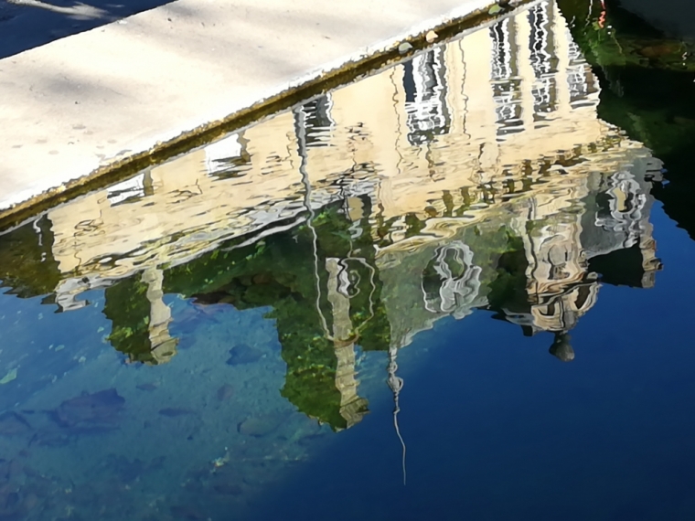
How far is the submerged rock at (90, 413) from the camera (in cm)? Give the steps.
Endpoints: (47, 412), (123, 404)
Real span ≈ 34.0 cm
Span in pixels = √((123 - 47)² + (412 - 404)²) = 76 px
Focal length ≈ 920 px
Distance = focal length × real span / span in pixels = 920 × 34.0 / 76 = 411.6 cm
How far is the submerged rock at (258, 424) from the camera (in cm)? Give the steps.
Endpoints: (237, 429), (279, 424)
Real span ≈ 18.4 cm
Span in pixels = √((279 - 237)² + (429 - 424)²) = 42 px
Distance = focal length × real span / span in pixels = 920 × 18.4 / 42 = 403.0 cm
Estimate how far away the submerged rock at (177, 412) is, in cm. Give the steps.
Endpoints: (158, 411), (195, 413)
Real span ≈ 16.1 cm
Span in pixels = √((195 - 158)² + (413 - 411)²) = 37 px
Distance = focal length × real span / span in pixels = 920 × 16.1 / 37 = 400.3 cm
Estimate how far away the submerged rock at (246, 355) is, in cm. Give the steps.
Endpoints: (226, 360), (262, 355)
Real span ≈ 16.9 cm
Span in pixels = √((262 - 226)² + (360 - 355)²) = 36 px
Distance = focal length × real span / span in pixels = 920 × 16.9 / 36 = 431.9 cm
